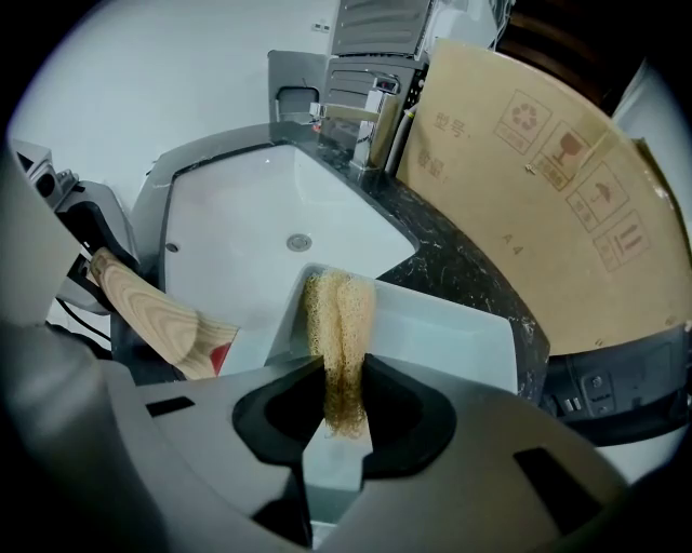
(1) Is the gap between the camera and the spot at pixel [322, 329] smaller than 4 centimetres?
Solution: No.
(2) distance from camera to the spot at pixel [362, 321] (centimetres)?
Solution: ~10.0 centimetres.
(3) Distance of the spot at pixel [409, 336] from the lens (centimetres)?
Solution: ~13.6 centimetres.
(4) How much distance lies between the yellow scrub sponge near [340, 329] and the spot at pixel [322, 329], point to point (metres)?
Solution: ~0.011 metres.
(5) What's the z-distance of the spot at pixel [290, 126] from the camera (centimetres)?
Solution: ~43.2 centimetres.
